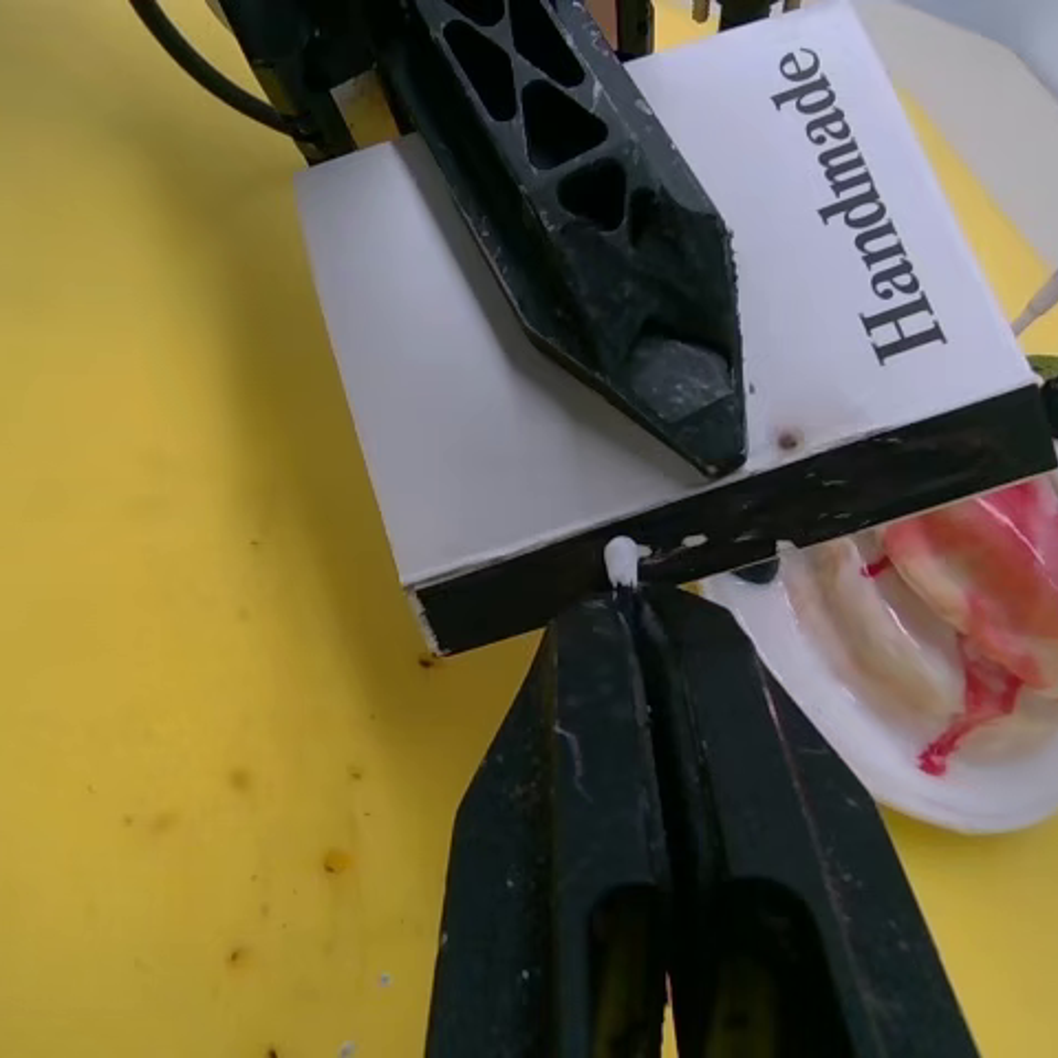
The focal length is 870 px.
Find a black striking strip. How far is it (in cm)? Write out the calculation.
Position in the image: (970, 450)
Opposite edges: (428, 625), (1043, 426)
Apparent size = √((1043 - 428)² + (625 - 426)²) = 646 px
Physical size ≈ 8.1 cm
Depth = focal length · physical size / apparent size = 870 · 8.1 / 646 = 10.9 cm
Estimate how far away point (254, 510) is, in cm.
17.1
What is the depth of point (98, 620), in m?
0.149
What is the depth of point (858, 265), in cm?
11.0
